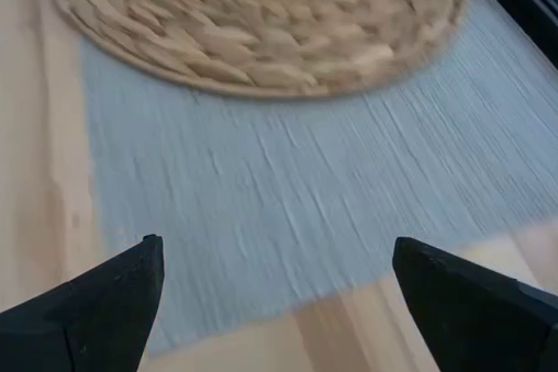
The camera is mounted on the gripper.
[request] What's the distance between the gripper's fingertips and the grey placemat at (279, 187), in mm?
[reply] I'd put it at 109 mm.
